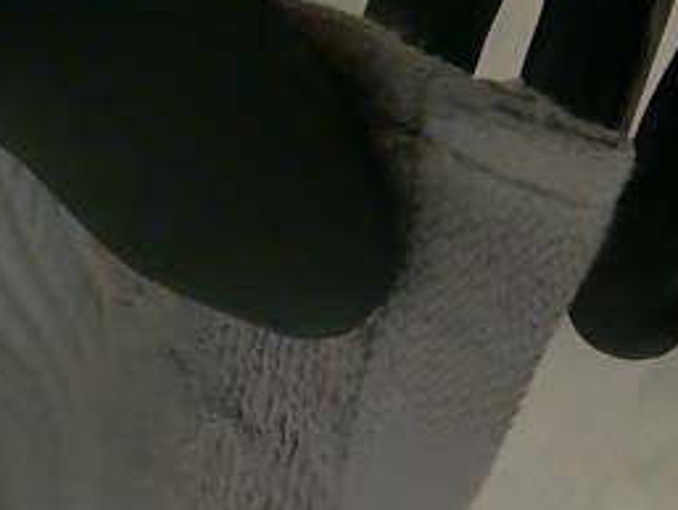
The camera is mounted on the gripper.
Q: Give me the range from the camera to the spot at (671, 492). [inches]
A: I'd say 23.3 inches.
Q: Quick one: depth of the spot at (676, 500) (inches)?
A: The spot at (676, 500) sits about 23.3 inches away.
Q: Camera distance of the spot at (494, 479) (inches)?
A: That's 24.6 inches.
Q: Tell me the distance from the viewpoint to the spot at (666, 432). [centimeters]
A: 59.3 centimeters or so.
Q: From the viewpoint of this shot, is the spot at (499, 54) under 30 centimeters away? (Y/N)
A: N
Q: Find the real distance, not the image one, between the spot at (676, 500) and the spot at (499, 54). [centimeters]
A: Around 28.6 centimeters.
